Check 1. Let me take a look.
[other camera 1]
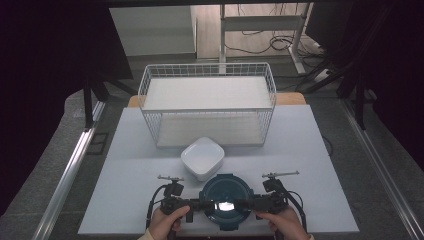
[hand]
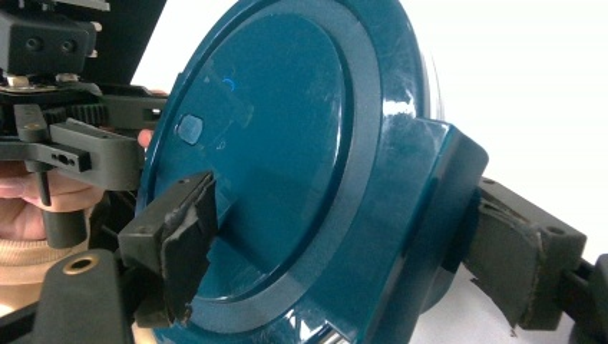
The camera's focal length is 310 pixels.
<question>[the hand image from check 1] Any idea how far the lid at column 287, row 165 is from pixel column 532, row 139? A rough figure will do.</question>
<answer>4 inches.</answer>
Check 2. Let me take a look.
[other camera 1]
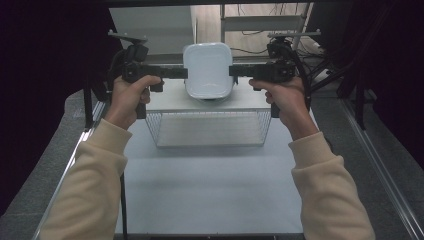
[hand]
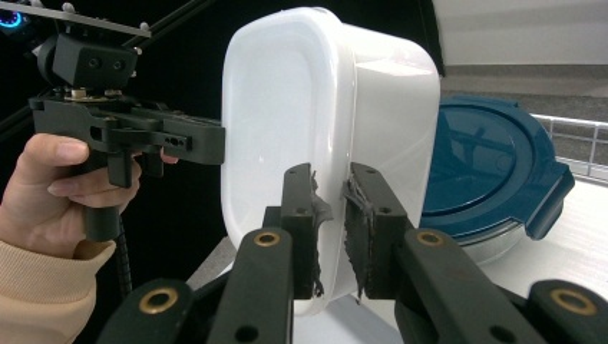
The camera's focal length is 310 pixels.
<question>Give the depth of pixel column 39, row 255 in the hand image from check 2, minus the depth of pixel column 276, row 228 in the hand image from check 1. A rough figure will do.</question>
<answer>6 inches.</answer>
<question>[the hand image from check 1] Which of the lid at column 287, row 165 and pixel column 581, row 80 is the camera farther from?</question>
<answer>Pixel column 581, row 80.</answer>
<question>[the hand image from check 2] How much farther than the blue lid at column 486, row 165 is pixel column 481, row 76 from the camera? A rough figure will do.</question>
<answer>62 inches.</answer>
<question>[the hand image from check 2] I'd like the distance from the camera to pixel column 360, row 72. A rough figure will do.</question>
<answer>4 inches.</answer>
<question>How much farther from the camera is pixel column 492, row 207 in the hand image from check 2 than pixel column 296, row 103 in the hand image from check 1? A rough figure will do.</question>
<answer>4 inches.</answer>
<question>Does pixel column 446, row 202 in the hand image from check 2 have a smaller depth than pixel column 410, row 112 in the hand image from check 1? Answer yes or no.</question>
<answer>No.</answer>
